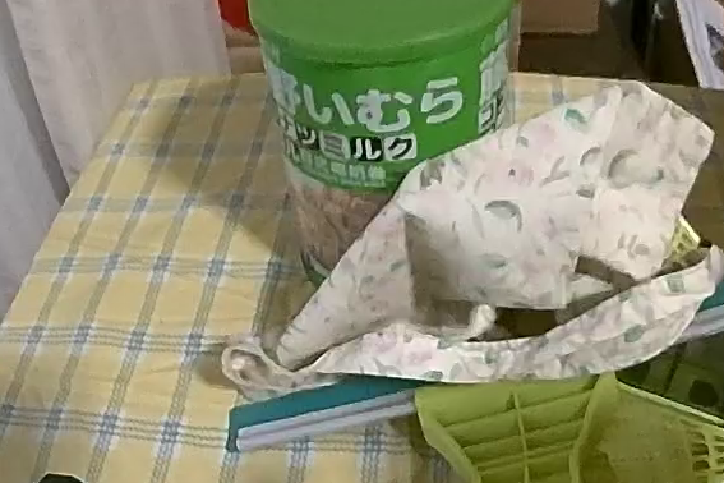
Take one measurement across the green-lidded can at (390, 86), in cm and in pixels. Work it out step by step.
True size ≈ 9.2 cm
Opposite edges: (272, 112), (514, 60)
Apparent size = √((514 - 272)² + (112 - 60)²) = 248 px
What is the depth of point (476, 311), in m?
0.293
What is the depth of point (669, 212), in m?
0.288
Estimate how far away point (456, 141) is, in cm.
28.8
